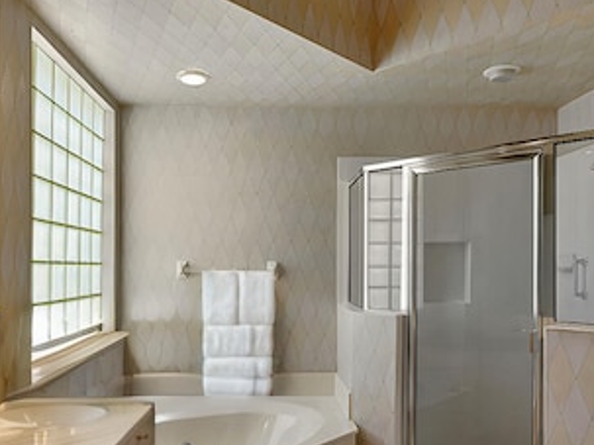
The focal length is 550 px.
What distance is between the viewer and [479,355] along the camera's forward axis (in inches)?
105

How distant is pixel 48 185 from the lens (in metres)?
2.66

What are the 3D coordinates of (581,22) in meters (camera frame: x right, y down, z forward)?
(1.15, -0.80, 2.41)

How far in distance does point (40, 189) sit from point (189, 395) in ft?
4.98

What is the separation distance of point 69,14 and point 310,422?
218 cm

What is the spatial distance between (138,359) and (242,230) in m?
1.04

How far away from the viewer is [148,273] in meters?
3.41

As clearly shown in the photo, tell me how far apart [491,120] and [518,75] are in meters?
0.60

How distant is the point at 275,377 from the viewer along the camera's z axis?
3.32 metres

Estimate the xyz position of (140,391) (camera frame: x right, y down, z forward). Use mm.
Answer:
(-970, 1045, 3267)

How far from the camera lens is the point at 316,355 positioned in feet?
11.2

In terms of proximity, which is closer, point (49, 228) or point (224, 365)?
point (49, 228)

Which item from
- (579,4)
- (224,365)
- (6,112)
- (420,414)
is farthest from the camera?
(224,365)

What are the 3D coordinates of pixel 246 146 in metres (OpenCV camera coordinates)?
(-0.33, -0.46, 3.50)

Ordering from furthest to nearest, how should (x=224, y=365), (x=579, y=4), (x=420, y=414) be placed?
(x=224, y=365)
(x=420, y=414)
(x=579, y=4)

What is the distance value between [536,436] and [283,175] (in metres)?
2.02

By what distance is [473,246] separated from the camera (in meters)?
2.72

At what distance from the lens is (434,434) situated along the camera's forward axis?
271 centimetres

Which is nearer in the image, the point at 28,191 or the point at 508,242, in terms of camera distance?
the point at 28,191

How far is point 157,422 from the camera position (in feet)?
8.94

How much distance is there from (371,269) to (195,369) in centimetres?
129

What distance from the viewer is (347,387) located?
299 centimetres
